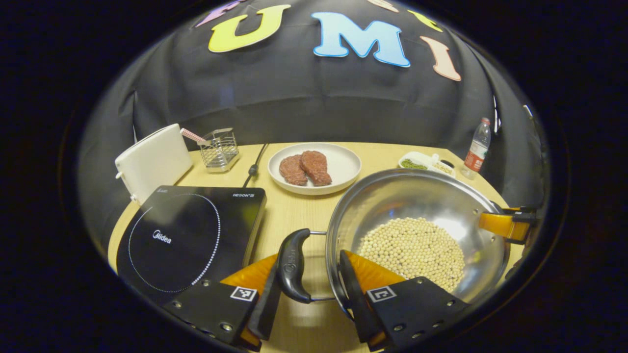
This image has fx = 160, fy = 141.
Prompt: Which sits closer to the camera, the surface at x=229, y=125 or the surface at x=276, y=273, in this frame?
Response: The surface at x=276, y=273

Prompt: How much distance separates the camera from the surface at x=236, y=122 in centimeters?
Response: 50.2 centimeters

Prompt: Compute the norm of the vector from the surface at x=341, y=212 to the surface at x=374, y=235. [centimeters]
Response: 9.1 centimeters

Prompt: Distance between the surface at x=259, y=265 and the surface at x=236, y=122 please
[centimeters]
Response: 56.9 centimeters

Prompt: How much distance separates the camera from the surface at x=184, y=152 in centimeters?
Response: 35.4 centimeters

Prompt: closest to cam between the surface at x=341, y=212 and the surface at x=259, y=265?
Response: The surface at x=259, y=265

